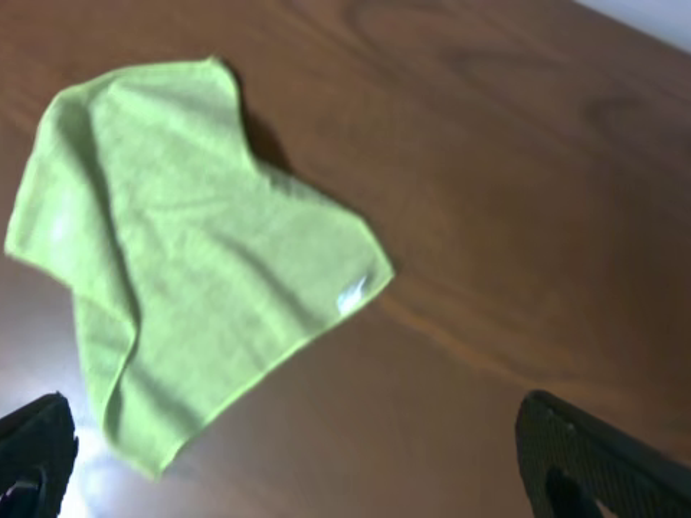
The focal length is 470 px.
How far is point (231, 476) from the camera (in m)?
0.380
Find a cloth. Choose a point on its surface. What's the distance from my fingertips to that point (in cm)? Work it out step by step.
Where the fingertips would meet: pixel (287, 428), depth ≈ 9.5 cm
Cloth: pixel (213, 261), depth ≈ 40.0 cm
Forward = object depth - fingertip depth = 40.0 - 9.5 = 30.5 cm
Right of the fingertips ≈ -6.3 cm
Down from the fingertips ≈ -3.1 cm
Distance = sqrt(forward^2 + right^2 + down^2) = sqrt(30.5^2 + (-6.3)^2 + (-3.1)^2) = 31.3 cm
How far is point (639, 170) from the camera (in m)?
0.413
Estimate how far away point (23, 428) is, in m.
0.078
